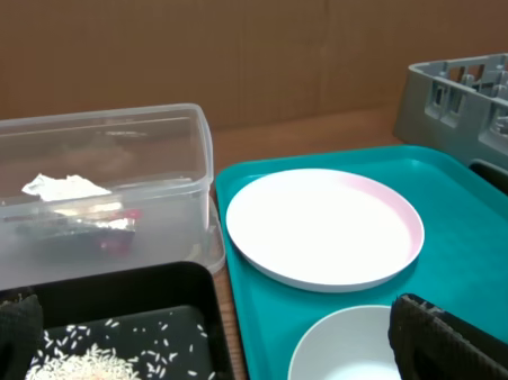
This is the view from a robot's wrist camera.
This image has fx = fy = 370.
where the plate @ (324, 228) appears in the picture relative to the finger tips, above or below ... above
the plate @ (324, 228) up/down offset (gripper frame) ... 0.137 m down
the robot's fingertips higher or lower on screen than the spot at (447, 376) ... higher
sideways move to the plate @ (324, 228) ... 0.109 m right
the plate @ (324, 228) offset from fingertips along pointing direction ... 0.241 m
